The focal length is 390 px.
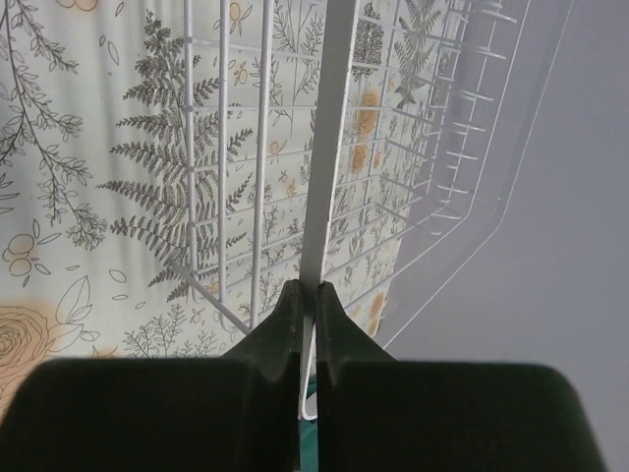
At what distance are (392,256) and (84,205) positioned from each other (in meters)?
0.426

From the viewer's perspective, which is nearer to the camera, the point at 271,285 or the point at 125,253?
the point at 125,253

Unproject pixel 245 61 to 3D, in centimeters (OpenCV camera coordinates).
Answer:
(-4.1, -10.6, 22.7)

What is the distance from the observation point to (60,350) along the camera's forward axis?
7.60 inches

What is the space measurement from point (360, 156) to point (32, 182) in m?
0.275

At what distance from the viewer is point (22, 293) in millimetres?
170

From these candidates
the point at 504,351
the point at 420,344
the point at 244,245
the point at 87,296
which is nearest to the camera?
the point at 87,296

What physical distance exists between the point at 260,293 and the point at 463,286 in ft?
1.154

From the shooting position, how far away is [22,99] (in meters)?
0.147

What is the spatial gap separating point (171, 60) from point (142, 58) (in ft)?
0.051

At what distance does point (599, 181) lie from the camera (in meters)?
0.449

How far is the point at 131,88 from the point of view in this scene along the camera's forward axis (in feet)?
0.586

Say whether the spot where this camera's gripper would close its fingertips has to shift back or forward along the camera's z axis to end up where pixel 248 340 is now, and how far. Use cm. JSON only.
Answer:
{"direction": "back", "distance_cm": 6.0}

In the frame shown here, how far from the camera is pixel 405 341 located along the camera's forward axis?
0.621m

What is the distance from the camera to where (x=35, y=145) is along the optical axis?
156mm

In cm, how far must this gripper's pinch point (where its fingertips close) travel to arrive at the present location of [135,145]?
11.7

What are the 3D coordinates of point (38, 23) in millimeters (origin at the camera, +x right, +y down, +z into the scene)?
(-104, -82, 144)

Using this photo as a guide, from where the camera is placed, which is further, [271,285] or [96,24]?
[271,285]

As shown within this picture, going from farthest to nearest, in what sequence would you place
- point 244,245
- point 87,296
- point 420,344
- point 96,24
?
point 420,344, point 244,245, point 87,296, point 96,24

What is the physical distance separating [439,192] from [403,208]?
7.4 centimetres

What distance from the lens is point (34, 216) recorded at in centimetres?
16.4

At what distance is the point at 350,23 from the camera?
9.9 centimetres

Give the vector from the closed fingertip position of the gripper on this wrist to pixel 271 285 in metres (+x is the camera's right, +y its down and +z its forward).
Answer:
(-0.035, 0.019, 0.177)

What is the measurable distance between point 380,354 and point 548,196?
49.3 cm

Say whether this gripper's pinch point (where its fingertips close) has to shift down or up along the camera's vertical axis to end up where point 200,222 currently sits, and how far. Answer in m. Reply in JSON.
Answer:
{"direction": "up", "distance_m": 0.030}

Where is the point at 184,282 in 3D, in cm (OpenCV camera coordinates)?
(-8.3, 2.7, 24.5)
